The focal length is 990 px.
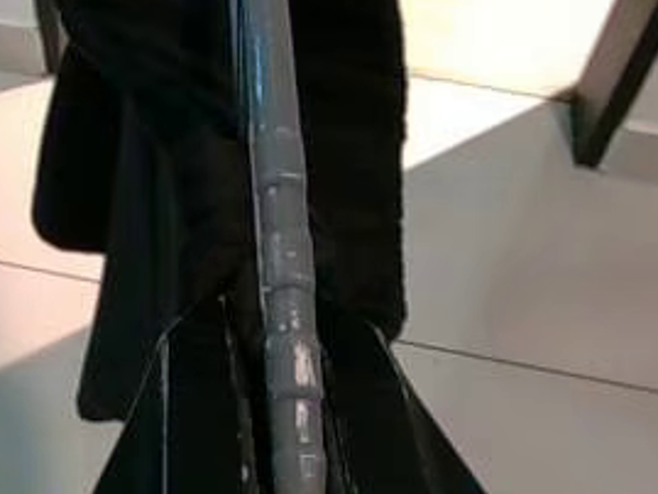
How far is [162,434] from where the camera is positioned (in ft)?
0.24

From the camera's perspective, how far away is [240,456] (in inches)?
2.89

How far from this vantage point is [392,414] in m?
0.08

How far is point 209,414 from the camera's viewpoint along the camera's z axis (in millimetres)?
77

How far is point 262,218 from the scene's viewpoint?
89 millimetres

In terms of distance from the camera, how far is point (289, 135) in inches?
3.65

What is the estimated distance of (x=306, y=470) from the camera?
0.07 meters

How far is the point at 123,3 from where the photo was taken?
0.448 ft
